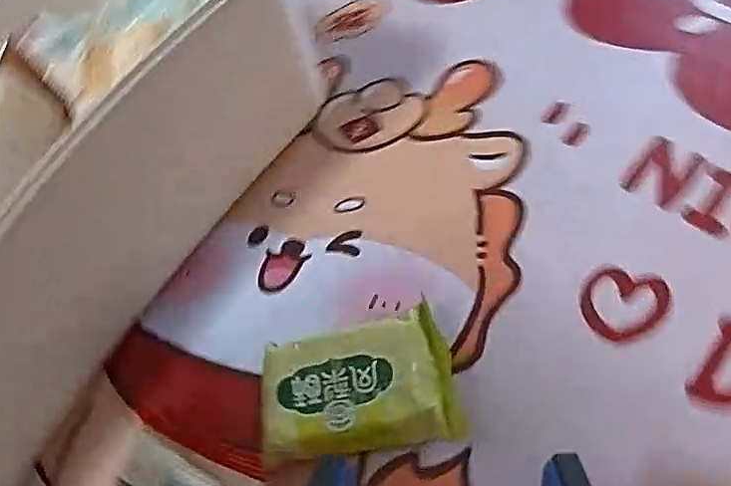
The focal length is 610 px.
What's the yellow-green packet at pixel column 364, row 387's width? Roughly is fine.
My estimate is 4 centimetres.
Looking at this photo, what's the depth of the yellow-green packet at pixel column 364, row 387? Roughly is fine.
The yellow-green packet at pixel column 364, row 387 sits about 18 centimetres away.
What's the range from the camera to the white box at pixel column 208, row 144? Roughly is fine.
It's roughly 22 centimetres from the lens.
